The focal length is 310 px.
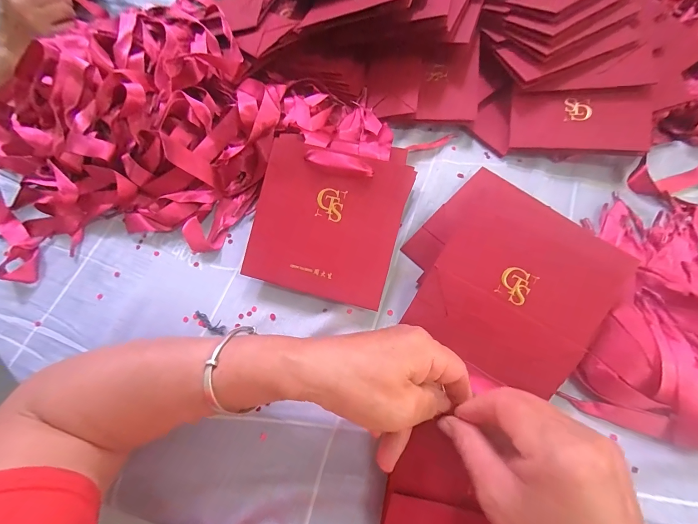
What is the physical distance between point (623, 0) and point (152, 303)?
0.630 m

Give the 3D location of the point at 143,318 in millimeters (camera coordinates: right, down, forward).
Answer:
(-204, 57, 312)

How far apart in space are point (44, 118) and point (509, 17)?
57.9 centimetres

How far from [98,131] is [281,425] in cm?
36.9

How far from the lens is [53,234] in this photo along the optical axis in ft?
1.176

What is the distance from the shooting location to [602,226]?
1.097 feet

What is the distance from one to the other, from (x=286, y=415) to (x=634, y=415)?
29.3cm

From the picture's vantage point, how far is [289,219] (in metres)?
0.303

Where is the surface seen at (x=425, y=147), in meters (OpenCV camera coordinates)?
(0.095, -0.142, 0.389)

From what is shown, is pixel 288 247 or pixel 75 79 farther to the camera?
pixel 75 79

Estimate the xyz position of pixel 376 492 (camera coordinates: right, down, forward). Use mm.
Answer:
(22, 181, 246)

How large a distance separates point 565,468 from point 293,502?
201 millimetres

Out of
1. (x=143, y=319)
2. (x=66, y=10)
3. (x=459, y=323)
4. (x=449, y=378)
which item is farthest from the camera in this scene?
(x=66, y=10)

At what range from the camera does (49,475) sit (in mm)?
178

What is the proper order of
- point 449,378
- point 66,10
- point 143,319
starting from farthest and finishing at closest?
point 66,10
point 143,319
point 449,378

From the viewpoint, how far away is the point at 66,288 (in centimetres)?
33.3

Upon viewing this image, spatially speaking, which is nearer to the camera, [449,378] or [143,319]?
[449,378]

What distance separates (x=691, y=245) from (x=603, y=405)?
191 mm

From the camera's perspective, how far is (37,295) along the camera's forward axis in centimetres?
33.3

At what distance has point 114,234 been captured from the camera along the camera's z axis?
35.9cm

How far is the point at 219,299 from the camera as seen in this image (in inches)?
12.71

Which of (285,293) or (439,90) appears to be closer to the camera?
(285,293)

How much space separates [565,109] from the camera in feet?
1.207
